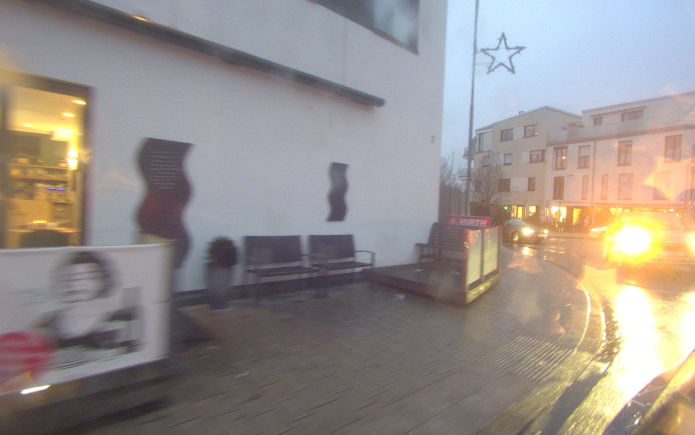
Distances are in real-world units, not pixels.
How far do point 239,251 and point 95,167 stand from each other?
206 cm

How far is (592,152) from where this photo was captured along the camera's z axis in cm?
3939

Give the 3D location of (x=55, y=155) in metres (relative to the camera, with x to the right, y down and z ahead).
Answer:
(-3.18, -0.65, 4.01)

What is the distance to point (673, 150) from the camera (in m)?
33.5

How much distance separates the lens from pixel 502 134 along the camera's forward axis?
1893 inches

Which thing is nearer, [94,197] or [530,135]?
[94,197]

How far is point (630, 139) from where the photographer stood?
3641 cm

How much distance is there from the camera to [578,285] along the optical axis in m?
7.28

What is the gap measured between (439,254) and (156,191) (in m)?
5.83

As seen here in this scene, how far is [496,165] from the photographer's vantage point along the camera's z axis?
48.7 metres

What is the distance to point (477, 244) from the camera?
6.06 meters

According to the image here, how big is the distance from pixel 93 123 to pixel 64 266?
263 cm

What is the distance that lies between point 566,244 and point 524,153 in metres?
29.5

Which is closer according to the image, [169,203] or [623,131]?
[169,203]

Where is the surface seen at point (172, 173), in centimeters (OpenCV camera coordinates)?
(-225, -54, 475)

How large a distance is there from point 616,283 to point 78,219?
9.79 meters

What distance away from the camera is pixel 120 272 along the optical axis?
4.40 meters

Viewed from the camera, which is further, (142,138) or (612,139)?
(612,139)

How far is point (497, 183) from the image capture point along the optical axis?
48527 millimetres

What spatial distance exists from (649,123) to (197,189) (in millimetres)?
43415

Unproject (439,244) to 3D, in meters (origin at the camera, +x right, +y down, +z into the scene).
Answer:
(2.18, 0.62, 8.93)

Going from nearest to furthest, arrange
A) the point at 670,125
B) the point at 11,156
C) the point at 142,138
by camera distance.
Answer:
the point at 11,156 → the point at 142,138 → the point at 670,125

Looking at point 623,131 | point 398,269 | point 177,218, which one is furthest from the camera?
point 623,131
